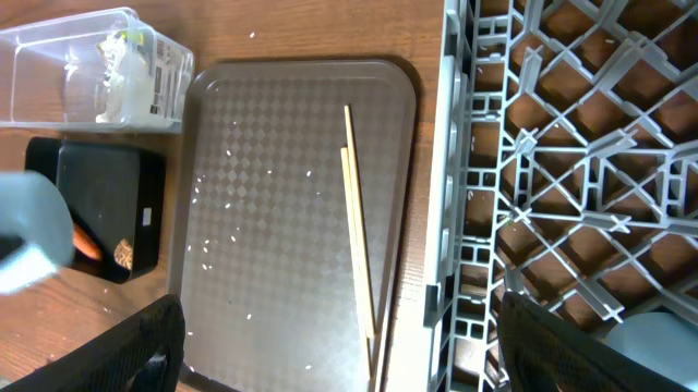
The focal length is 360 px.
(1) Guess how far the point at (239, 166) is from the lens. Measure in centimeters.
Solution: About 43.4 centimeters
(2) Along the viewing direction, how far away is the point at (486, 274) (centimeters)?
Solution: About 31.3 centimeters
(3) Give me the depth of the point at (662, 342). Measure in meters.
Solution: About 0.224 meters
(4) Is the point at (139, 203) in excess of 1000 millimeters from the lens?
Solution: No
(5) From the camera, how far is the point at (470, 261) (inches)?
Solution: About 12.4 inches
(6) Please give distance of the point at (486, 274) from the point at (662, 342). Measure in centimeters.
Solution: About 12.0 centimeters
